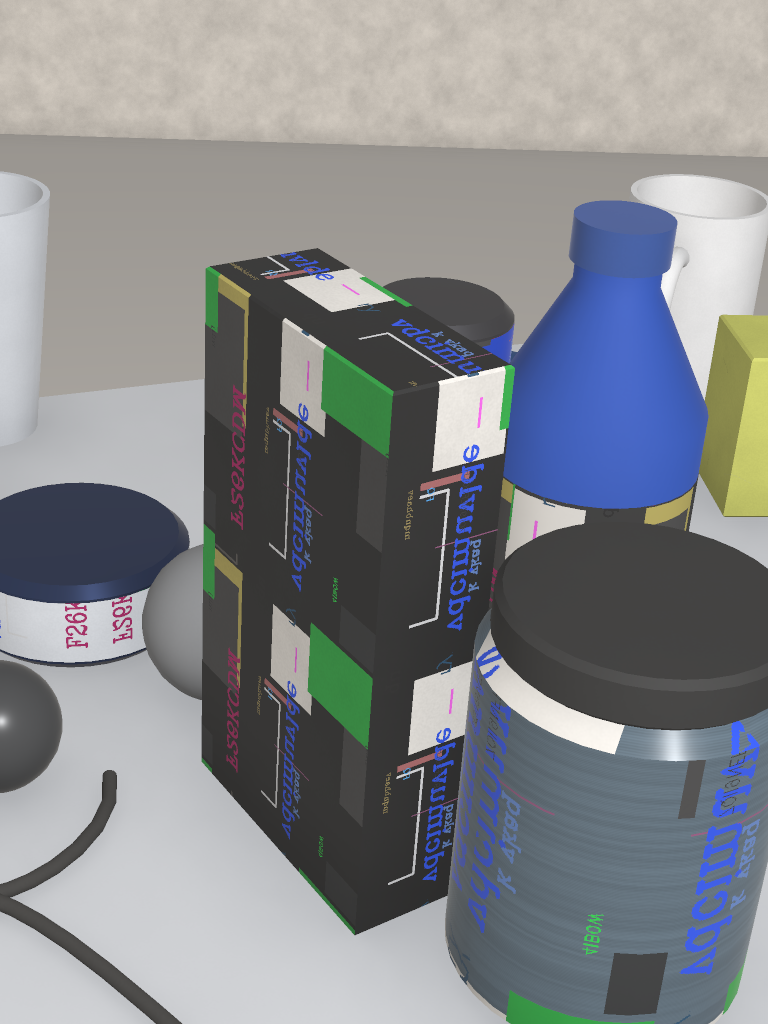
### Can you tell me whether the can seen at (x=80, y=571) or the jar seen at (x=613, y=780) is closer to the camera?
the jar

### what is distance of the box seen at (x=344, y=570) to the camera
roughly 43.6 cm

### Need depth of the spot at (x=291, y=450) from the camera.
roughly 44.6 cm

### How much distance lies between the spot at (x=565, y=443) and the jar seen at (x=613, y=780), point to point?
roughly 11.4 cm

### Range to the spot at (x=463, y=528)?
roughly 43.1 cm

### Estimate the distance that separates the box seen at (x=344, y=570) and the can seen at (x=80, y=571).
roughly 17.8 cm

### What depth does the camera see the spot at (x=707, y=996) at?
roughly 44.2 cm

